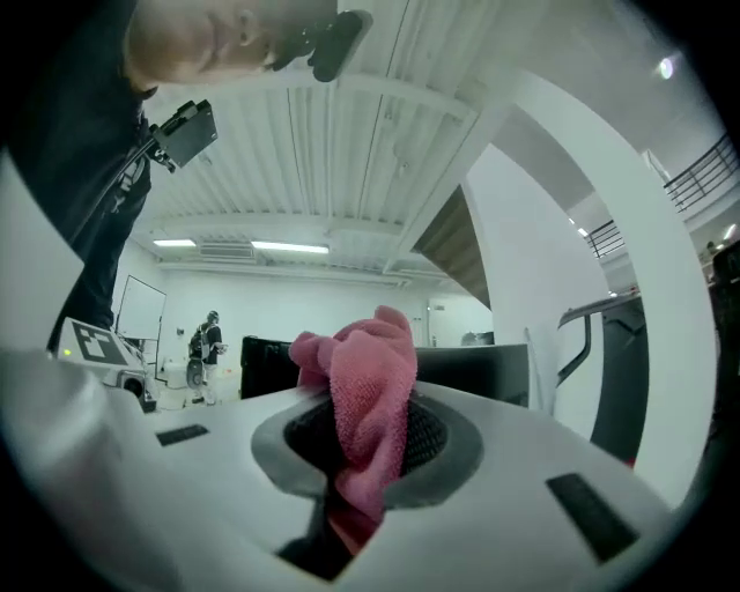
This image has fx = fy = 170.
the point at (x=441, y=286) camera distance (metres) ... 4.09
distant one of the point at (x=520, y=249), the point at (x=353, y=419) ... point at (x=520, y=249)
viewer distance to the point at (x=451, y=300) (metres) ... 4.03
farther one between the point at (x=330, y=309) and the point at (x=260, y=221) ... point at (x=330, y=309)
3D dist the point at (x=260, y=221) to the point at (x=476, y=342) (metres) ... 3.48
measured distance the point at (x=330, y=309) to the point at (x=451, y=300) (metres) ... 2.88
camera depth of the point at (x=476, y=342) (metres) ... 2.10
